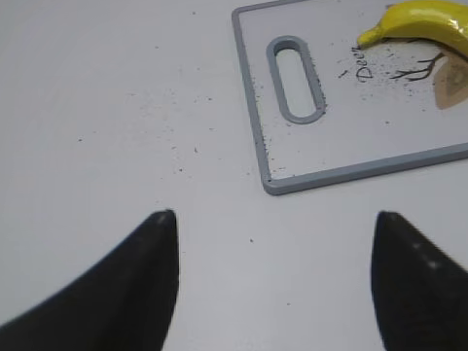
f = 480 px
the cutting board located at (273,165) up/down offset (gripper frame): Down 10 cm.
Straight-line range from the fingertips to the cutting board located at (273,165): 26 cm.
